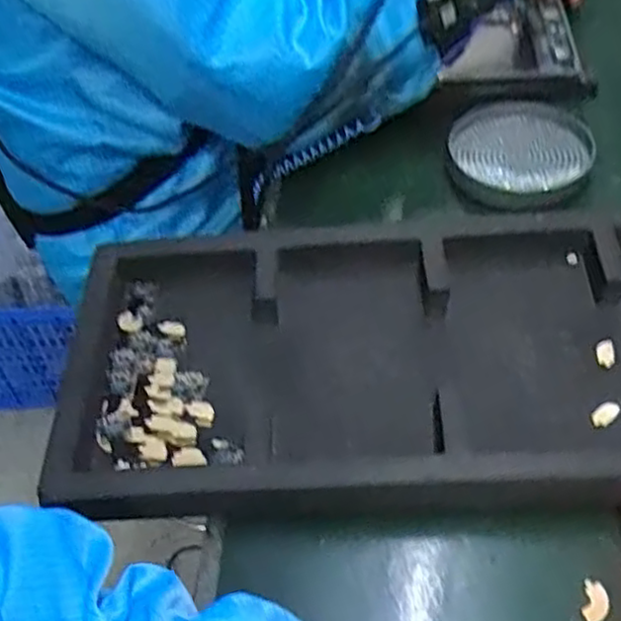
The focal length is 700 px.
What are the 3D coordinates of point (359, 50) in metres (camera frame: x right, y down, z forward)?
(0.037, -0.187, 0.599)

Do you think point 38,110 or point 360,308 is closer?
point 360,308

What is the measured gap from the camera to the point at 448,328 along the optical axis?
47.8 centimetres

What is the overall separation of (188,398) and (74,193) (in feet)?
1.228

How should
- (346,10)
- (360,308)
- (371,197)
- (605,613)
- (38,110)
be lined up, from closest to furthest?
(605,613), (360,308), (346,10), (371,197), (38,110)

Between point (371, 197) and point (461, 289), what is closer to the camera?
point (461, 289)

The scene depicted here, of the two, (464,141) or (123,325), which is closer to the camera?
(123,325)

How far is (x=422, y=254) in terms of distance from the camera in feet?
1.690

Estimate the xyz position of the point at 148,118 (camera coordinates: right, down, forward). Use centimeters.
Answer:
(-14.9, -16.6, 70.7)

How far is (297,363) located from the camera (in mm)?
474

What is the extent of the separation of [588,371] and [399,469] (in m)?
0.154

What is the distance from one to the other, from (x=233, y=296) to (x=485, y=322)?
177 millimetres

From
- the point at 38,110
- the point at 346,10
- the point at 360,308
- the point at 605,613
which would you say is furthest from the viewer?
the point at 38,110

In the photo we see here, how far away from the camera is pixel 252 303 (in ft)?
1.686

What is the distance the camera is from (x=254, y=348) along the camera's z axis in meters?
0.491

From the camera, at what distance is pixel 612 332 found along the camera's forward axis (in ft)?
1.549

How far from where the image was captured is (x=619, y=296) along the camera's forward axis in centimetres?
48.0

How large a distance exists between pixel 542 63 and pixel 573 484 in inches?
17.07

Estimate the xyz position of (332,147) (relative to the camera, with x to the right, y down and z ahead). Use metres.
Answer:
(0.018, -0.127, 0.640)

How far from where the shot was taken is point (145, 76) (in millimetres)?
675

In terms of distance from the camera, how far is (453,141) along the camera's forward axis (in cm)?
63.9

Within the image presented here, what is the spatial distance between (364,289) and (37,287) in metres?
1.101

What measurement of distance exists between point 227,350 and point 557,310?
0.746 ft
